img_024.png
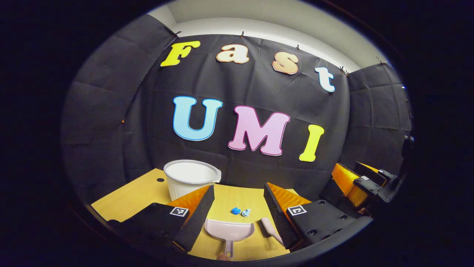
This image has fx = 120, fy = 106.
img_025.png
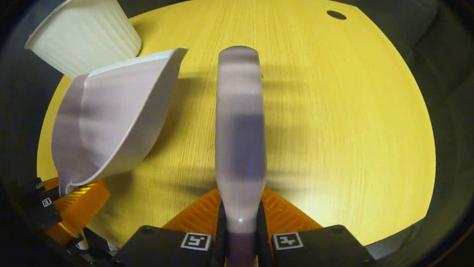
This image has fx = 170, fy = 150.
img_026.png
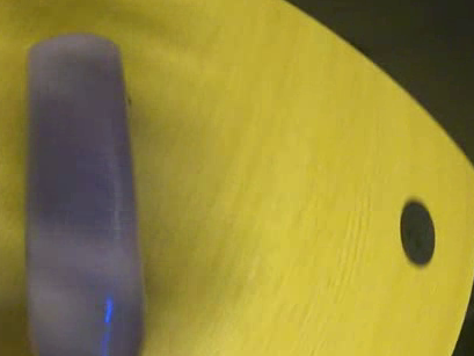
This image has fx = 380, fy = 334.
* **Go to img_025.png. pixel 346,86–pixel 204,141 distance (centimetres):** 20.3
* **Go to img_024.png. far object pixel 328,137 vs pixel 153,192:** pixel 328,137
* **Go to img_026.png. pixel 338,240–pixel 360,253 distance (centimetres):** 2.2
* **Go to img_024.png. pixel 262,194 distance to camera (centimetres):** 68.6
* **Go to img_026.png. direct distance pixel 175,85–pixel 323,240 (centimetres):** 12.0
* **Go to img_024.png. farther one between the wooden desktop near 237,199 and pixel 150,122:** pixel 150,122
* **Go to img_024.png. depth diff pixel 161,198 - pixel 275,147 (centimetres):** -25.5
